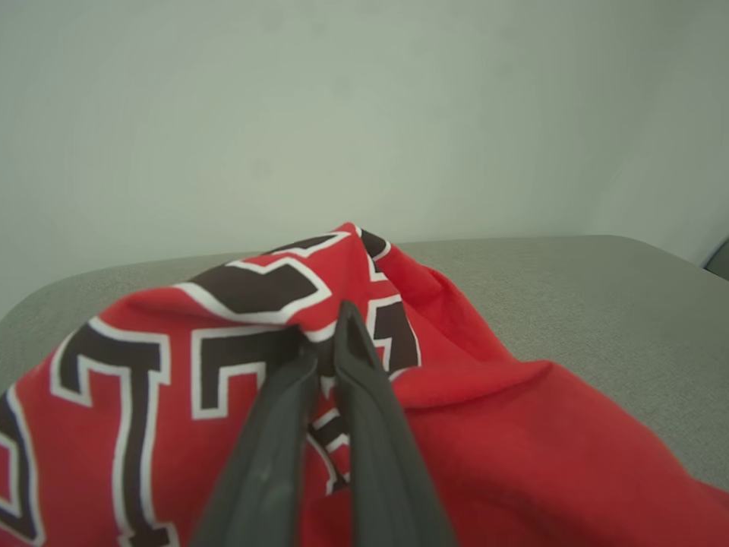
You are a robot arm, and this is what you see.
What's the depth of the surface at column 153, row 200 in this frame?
about 37.5 centimetres
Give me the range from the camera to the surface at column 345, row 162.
about 44.1 centimetres
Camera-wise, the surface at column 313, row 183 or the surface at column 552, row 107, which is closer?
the surface at column 313, row 183
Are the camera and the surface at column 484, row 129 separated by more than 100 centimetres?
no
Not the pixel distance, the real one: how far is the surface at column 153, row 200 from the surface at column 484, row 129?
about 40.1 centimetres
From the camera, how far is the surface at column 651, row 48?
about 53.6 centimetres
